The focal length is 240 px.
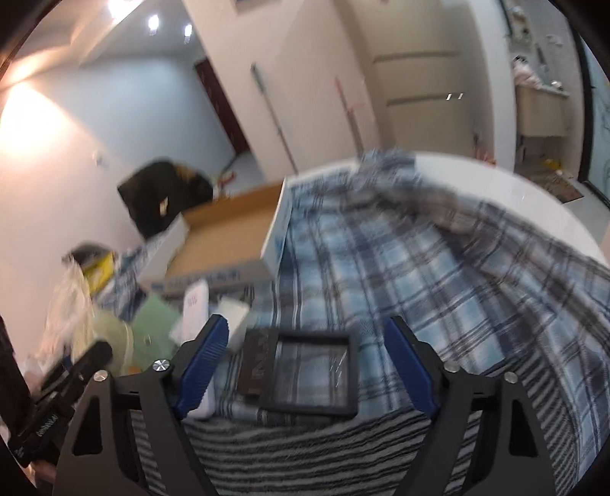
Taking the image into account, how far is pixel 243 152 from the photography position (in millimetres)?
4164

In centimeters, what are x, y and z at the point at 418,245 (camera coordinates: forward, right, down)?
(23.9, 12.7, -1.0)

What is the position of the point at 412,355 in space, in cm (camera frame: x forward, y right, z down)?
(7.6, 4.1, 3.8)

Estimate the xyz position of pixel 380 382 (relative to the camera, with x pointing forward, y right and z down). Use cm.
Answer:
(15.3, 5.8, 9.8)

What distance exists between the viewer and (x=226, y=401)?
0.176 metres

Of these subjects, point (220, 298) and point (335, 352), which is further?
point (220, 298)

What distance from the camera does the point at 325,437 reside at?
116 millimetres

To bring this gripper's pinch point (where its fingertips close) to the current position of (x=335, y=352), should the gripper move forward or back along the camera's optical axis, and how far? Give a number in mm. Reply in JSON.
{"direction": "forward", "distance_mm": 55}

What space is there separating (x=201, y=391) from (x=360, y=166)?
0.441 m

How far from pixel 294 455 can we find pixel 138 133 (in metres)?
2.920

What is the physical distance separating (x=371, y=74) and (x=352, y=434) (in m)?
1.480

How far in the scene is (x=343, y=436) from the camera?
0.113 metres

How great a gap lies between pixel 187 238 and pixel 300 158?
1435 millimetres

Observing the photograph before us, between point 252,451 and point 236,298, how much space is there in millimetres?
180

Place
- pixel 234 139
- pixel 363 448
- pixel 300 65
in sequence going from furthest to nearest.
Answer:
1. pixel 234 139
2. pixel 300 65
3. pixel 363 448

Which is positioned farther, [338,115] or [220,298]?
[338,115]

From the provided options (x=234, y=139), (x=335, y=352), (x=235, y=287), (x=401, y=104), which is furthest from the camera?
(x=234, y=139)

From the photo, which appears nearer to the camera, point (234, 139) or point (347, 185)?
point (347, 185)

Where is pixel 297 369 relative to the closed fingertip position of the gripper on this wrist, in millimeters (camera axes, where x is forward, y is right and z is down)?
(55, -7, 62)

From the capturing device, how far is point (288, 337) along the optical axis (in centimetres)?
17.9

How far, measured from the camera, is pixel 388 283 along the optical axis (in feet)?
0.719

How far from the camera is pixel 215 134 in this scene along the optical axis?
3.543m

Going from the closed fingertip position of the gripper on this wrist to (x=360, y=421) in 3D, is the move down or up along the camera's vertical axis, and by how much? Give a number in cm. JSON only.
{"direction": "down", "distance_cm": 6.9}

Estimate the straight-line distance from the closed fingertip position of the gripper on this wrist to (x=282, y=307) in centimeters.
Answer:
11.7

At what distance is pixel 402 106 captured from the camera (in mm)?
970

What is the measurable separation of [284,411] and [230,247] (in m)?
0.265

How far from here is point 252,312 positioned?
249 millimetres
